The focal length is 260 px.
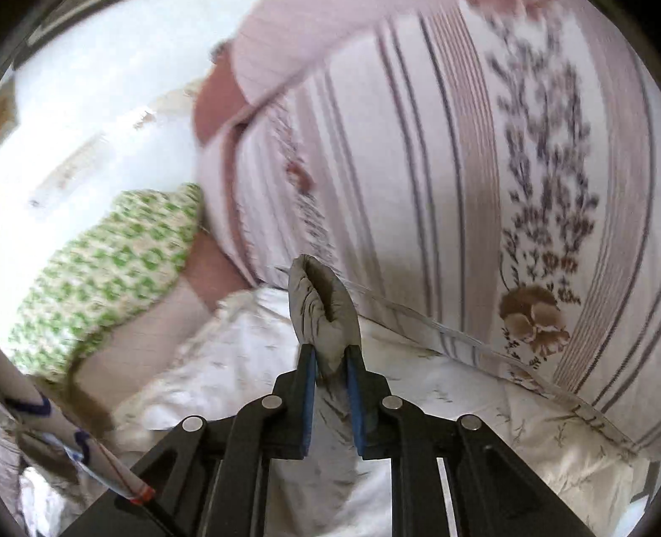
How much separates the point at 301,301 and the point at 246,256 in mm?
463

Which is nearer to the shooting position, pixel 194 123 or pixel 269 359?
pixel 269 359

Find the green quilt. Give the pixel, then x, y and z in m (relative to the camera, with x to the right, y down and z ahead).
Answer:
(109, 264), at (-0.438, -0.017, 0.373)

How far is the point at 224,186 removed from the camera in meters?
0.513

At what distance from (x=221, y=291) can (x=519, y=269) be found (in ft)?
1.789

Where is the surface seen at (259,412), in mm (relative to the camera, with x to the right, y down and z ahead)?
(-21, 43, 67)

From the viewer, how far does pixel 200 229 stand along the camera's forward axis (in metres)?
0.547

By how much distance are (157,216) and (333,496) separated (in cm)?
61.0

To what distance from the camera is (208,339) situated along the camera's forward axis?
1.616 feet

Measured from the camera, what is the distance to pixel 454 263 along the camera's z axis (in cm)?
21.5

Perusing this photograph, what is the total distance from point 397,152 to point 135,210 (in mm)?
592

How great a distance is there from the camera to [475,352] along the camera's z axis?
23.8 cm

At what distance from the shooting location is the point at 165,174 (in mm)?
640

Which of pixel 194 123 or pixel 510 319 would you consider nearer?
pixel 510 319

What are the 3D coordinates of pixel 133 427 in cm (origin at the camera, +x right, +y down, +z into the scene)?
(-42.5, 33.4, 35.2)

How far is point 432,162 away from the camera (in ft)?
0.614

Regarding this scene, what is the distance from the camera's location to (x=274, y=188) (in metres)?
0.380
